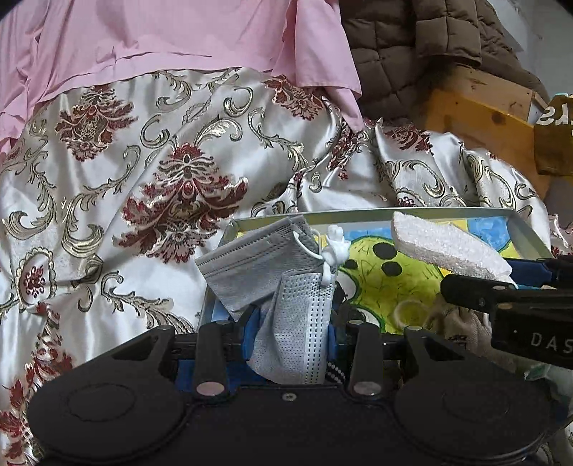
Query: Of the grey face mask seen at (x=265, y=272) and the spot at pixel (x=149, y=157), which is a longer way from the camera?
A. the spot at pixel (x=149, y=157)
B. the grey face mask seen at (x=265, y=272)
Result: A
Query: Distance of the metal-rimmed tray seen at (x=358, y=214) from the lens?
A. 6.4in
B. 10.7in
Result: B
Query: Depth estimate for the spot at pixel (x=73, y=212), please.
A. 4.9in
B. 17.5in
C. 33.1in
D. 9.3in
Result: D
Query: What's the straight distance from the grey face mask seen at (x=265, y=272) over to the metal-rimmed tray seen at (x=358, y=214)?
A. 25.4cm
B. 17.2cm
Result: B
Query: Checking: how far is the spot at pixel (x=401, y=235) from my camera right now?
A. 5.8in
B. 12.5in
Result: A
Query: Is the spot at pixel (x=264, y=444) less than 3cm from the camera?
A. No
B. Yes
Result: A
